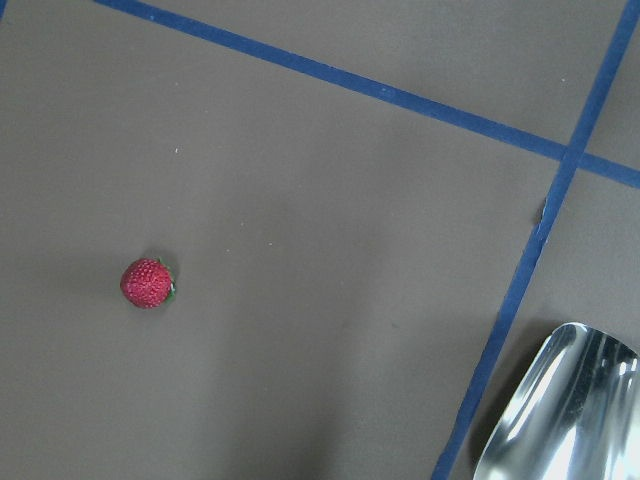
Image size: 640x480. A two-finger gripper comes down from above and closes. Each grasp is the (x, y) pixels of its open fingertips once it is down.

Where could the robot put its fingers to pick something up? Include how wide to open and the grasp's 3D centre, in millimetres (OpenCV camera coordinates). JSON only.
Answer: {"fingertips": [[142, 243], [164, 319]], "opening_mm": 53, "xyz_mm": [-112, 29, 310]}

